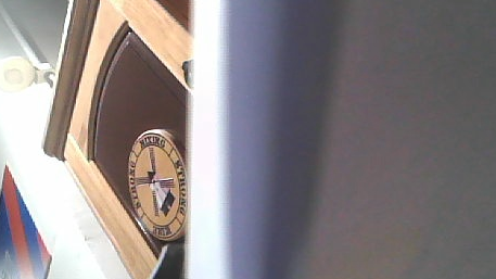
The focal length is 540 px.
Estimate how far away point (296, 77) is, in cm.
12.7
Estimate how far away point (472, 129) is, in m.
0.331
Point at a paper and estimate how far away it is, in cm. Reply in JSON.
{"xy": [410, 122], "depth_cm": 33.5}
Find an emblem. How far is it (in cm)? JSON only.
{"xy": [160, 185], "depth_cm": 74.5}
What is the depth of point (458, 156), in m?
0.337
